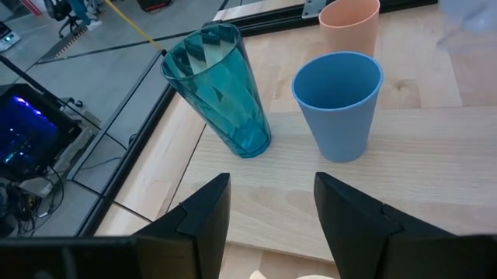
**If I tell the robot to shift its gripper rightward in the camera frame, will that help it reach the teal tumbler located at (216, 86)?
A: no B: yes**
A

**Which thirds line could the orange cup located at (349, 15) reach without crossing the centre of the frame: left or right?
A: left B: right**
B

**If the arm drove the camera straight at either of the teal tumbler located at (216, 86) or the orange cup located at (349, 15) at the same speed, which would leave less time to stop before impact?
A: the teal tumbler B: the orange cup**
A

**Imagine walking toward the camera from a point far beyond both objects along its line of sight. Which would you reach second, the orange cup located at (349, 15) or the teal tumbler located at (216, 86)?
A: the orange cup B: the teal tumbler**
B

